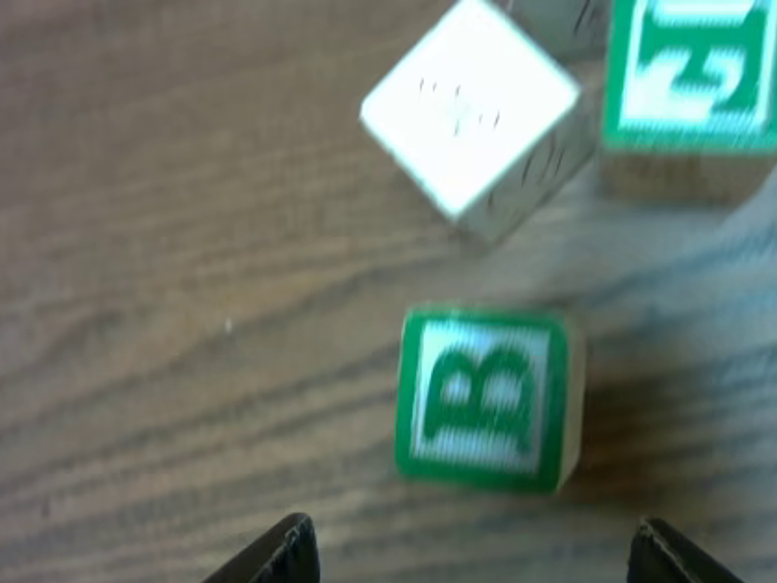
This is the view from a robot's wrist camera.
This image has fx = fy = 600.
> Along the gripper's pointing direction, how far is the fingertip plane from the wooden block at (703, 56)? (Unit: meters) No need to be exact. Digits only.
0.03
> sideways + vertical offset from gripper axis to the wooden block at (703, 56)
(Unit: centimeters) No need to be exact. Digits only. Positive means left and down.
-4, -7
